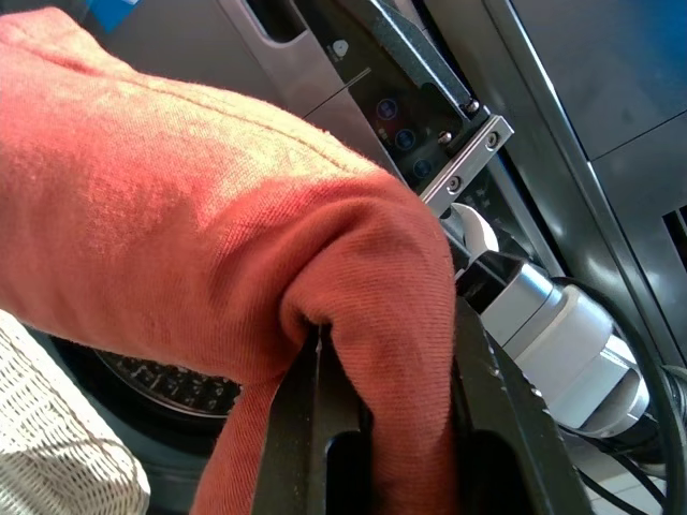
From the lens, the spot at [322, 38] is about 0.270 m away.
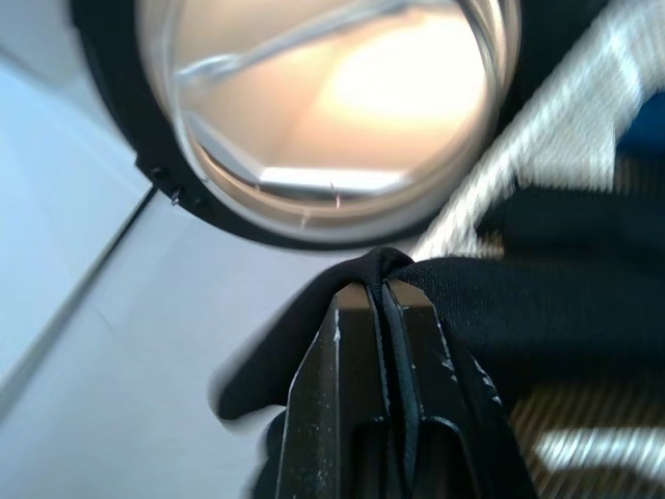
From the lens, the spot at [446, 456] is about 0.065 m away.
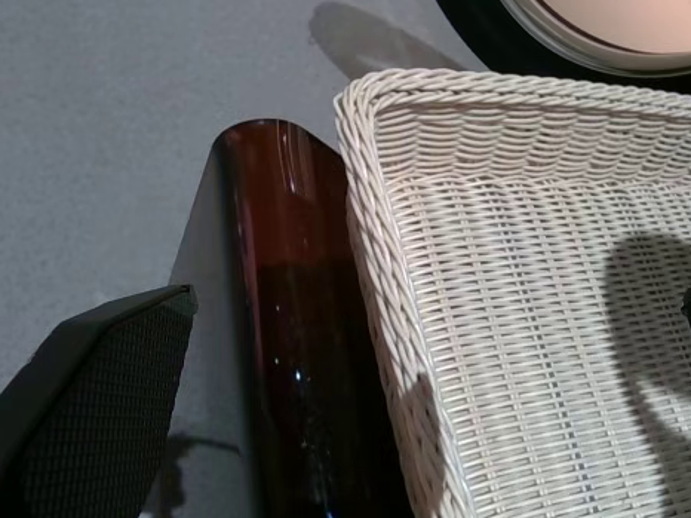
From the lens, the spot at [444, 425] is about 0.214 m away.
